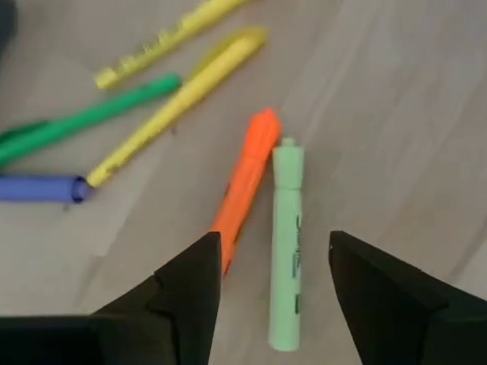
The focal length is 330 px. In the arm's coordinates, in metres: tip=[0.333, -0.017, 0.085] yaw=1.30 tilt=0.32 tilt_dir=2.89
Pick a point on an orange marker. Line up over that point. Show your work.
Orange marker: pixel (247, 187)
Going straight down, the gripper lands at: (260, 212)
Gap right in the image ≈ -0.008 m
Gap up in the image ≈ 0.017 m
Image right, in the arm's axes = (cos(yaw), sin(yaw)) = (cos(1.30), sin(1.30)) = (0.267, 0.964)
Image up, in the arm's axes = (-sin(yaw), cos(yaw)) = (-0.964, 0.267)
Move = gap right × image right + gap up × image up = -0.008 × (0.267, 0.964) + 0.017 × (-0.964, 0.267) = (-0.019, -0.003) m
Target = tip + move = (0.333, -0.017) + (-0.019, -0.003) = (0.314, -0.020) m
Length of the move = √((-0.019)² + (-0.003)²) = 0.019 m
Already lined up (within 0.02 m)? 0.019 < 0.02, so yes
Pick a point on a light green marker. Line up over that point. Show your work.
Light green marker: pixel (285, 243)
Going straight down, the gripper lands at: (260, 212)
Gap right in the image ≈ 0.014 m
Gap up in the image ≈ -0.017 m
Image right, in the arm's axes = (cos(yaw), sin(yaw)) = (cos(1.30), sin(1.30)) = (0.267, 0.964)
Image up, in the arm's axes = (-sin(yaw), cos(yaw)) = (-0.964, 0.267)
Move = gap right × image right + gap up × image up = 0.014 × (0.267, 0.964) + (-0.017) × (-0.964, 0.267) = (0.020, 0.009) m
Target = tip + move = (0.333, -0.017) + (0.020, 0.009) = (0.353, -0.008) m
Length of the move = √(0.020² + 0.009²) = 0.022 m
Already lined up (within 0.02 m)? 0.022 ≥ 0.02, so no
